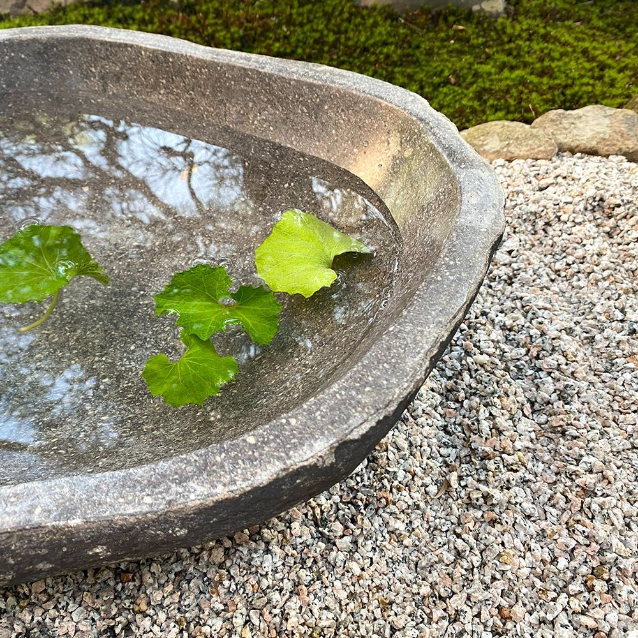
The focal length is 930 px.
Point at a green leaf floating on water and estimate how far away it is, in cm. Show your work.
Location: (211, 305)
Edges: (155, 295), (277, 318)
Span in the image = √((277 - 155)² + (318 - 295)²) = 124 px
Real span ≈ 9.3 cm
Distance from the camera = focal length × real span / span in the image = 930 × 9.3 / 124 = 69.8 cm
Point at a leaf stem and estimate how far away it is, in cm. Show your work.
Location: (43, 316)
Edges: (26, 332), (59, 291)
Span in the image = √((59 - 26)² + (332 - 291)²) = 53 px
Real span ≈ 4.3 cm
Distance from the camera = focal length × real span / span in the image = 930 × 4.3 / 53 = 75.5 cm
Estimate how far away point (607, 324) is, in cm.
86.4
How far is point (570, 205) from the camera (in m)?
0.960
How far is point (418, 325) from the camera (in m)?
0.602
